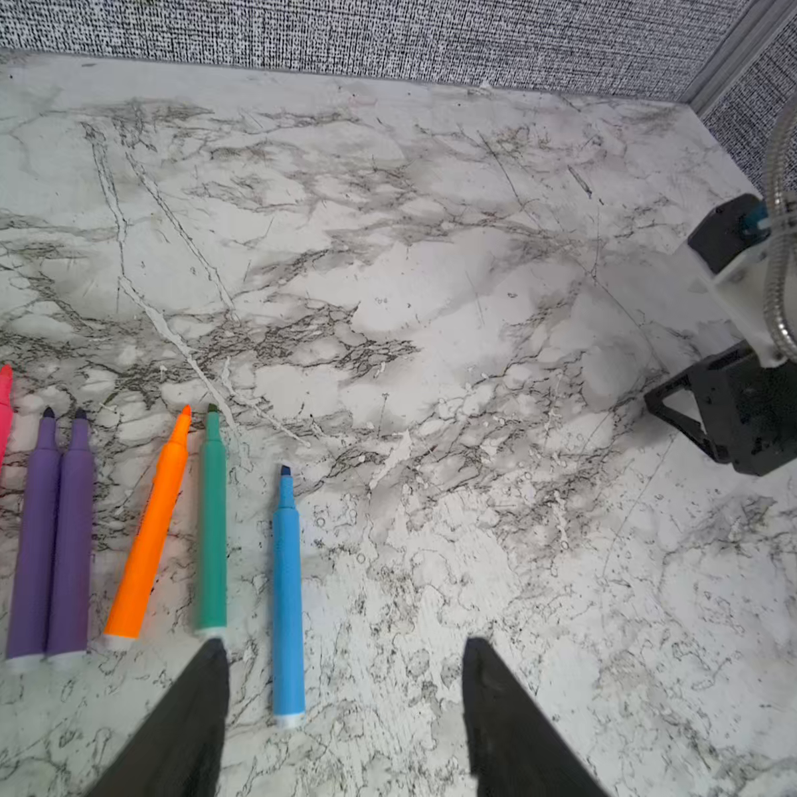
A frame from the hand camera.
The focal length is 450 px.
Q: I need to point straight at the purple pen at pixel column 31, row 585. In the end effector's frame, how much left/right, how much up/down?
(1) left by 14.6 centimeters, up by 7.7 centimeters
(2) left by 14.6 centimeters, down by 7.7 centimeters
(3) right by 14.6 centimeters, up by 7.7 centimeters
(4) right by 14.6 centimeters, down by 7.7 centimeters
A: 2
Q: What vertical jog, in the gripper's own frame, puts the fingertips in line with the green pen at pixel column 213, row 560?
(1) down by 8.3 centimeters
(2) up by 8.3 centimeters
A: 1
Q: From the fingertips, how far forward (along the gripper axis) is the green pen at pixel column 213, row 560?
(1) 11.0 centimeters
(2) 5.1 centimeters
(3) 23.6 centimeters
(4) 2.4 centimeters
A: 1
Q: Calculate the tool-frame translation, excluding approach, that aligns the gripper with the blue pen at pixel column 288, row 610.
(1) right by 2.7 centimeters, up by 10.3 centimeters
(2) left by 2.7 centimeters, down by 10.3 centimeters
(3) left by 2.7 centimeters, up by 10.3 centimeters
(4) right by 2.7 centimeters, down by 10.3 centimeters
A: 2
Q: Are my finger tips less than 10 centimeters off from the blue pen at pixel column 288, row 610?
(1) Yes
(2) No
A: 2
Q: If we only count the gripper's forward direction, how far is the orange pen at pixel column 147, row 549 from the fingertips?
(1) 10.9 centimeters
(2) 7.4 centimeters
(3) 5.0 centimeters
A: 1
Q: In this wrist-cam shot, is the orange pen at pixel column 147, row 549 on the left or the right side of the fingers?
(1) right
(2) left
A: 2
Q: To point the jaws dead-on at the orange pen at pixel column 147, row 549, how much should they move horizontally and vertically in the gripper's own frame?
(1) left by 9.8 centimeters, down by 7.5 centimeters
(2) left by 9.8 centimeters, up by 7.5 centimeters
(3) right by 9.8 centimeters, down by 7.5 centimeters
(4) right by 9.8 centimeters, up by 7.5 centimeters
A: 1
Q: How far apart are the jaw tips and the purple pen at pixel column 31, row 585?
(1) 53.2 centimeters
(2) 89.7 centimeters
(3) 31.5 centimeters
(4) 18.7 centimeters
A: 4
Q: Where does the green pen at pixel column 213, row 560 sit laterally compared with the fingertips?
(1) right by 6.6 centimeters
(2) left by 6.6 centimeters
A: 2
